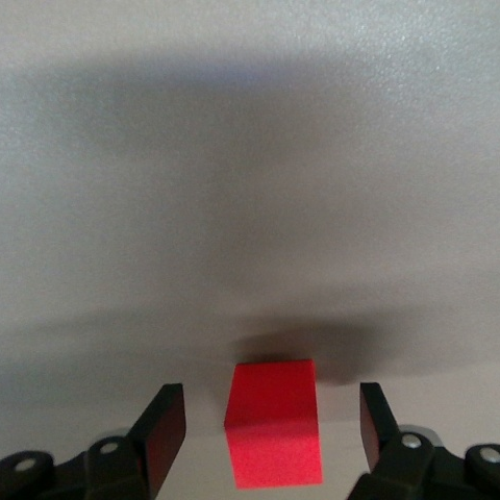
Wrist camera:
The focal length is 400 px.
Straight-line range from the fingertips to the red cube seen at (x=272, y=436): 1.7 cm.
